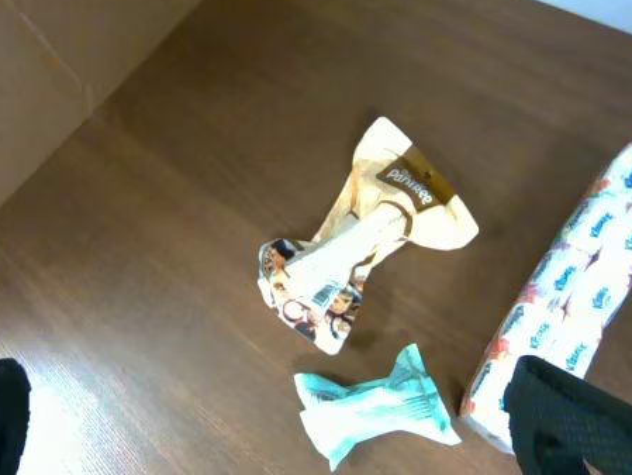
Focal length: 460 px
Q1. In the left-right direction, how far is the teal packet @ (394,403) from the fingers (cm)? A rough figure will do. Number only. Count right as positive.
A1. 9

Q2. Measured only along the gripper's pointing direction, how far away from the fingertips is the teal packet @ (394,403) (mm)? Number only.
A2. 191

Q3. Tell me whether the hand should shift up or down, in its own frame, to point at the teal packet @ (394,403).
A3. down

